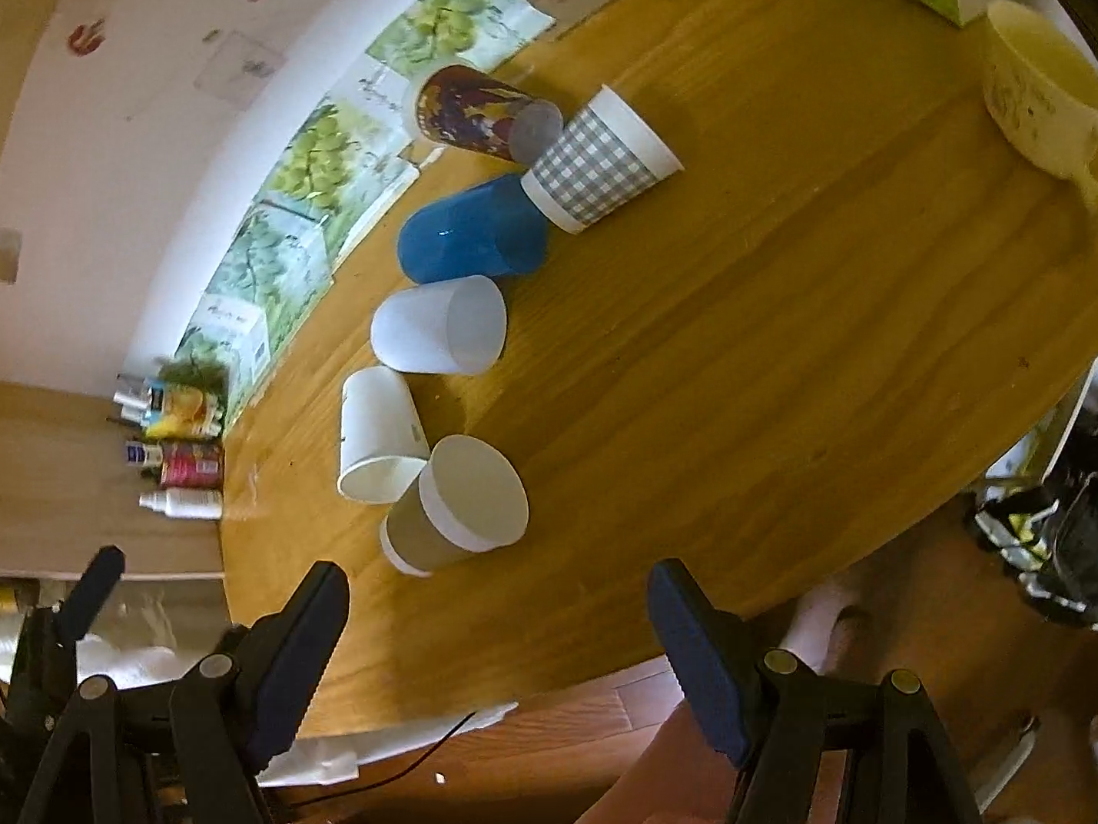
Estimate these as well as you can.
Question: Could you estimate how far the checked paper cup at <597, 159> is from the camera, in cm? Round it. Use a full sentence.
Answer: The checked paper cup at <597, 159> has a depth from the camera of 23 centimetres.

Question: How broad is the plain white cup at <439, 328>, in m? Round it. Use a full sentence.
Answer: The plain white cup at <439, 328> is approximately 0.06 metres in width.

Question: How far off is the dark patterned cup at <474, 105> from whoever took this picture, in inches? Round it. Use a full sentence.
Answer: Measured from the camera, the dark patterned cup at <474, 105> is 11 inches away.

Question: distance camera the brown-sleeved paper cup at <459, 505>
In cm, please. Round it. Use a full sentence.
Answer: From where the picture was taken, the brown-sleeved paper cup at <459, 505> is about 26 centimetres away.

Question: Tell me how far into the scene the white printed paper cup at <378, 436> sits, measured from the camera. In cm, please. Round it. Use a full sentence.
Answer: The distance from the camera to the white printed paper cup at <378, 436> is 31 centimetres.

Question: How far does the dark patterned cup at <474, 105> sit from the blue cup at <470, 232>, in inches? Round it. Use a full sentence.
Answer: The distance of the blue cup at <470, 232> from the dark patterned cup at <474, 105> is about 5 inches.

